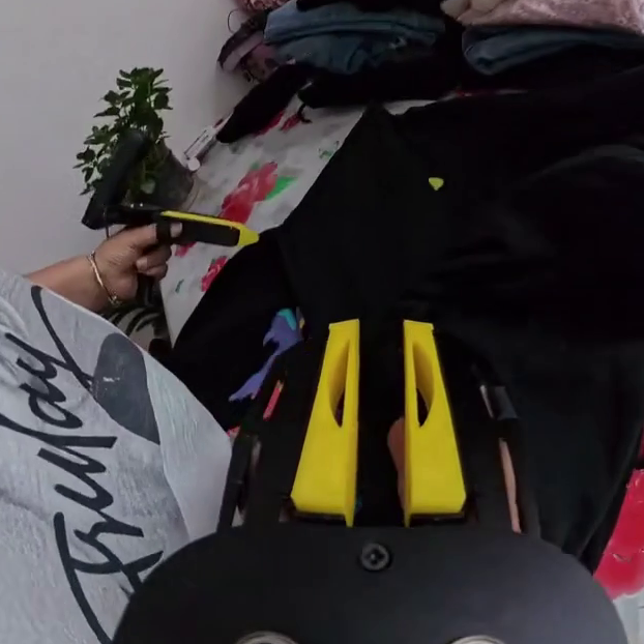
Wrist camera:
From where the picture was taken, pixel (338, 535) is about 4.6 cm away.
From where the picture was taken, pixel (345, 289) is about 36.5 cm away.
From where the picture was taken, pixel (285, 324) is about 42.7 cm away.
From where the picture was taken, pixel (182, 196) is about 98.6 cm away.
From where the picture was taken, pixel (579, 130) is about 20.2 cm away.
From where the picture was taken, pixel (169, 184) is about 92.4 cm away.
